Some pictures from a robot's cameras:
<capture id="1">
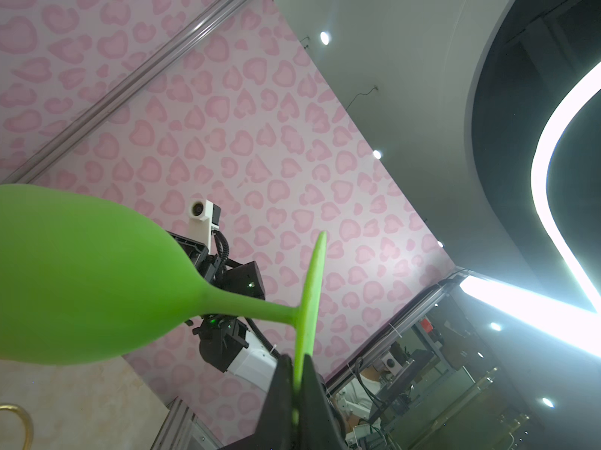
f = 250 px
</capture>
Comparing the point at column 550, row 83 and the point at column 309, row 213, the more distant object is the point at column 550, row 83.
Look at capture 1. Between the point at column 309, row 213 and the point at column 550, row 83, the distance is 80 inches.
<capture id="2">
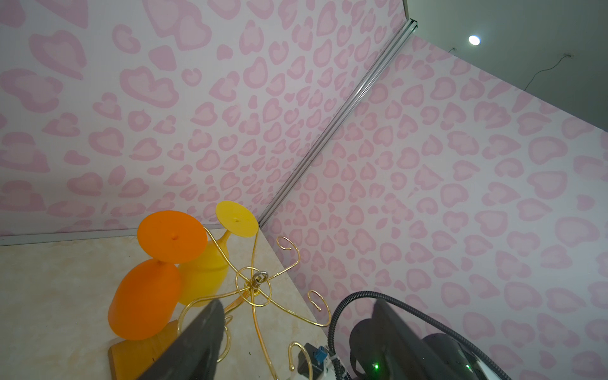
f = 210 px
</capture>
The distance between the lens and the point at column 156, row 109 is 18 inches.
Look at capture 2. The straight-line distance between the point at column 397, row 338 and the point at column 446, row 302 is 30 inches.
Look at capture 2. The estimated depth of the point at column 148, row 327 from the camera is 11 inches.
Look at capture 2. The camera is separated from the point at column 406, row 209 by 29 inches.
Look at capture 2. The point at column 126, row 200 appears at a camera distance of 21 inches.
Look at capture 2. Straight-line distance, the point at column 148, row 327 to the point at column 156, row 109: 15 inches.
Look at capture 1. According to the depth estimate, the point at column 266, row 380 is 17 inches from the camera.
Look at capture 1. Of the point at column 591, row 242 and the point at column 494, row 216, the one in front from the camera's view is the point at column 591, row 242.
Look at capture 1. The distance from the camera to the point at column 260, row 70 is 29 inches.
